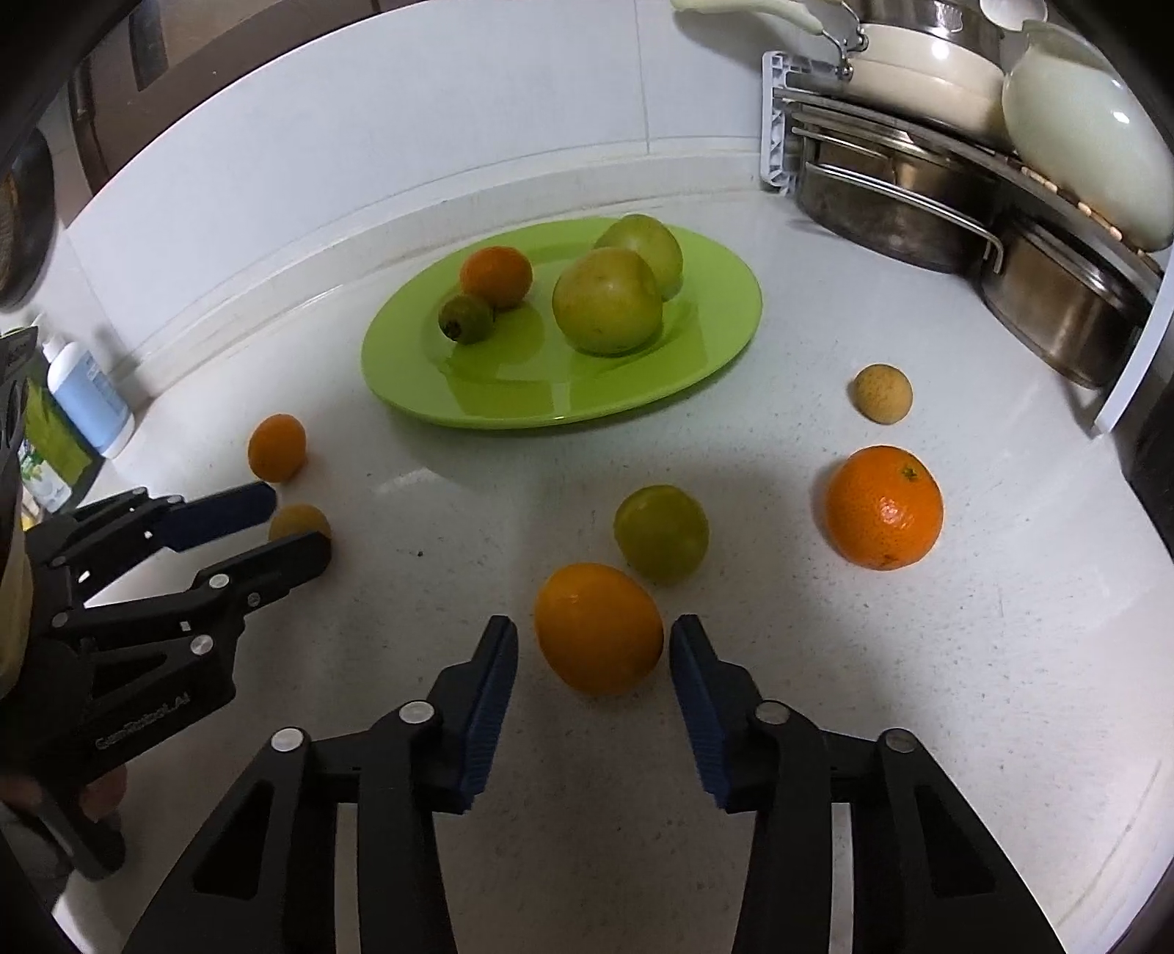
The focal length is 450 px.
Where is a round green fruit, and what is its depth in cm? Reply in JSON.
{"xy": [661, 533], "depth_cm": 12.9}
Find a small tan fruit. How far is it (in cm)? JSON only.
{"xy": [883, 393], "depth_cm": 16.0}
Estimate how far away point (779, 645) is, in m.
0.126
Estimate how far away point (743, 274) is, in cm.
22.0
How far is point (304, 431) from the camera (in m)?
0.195
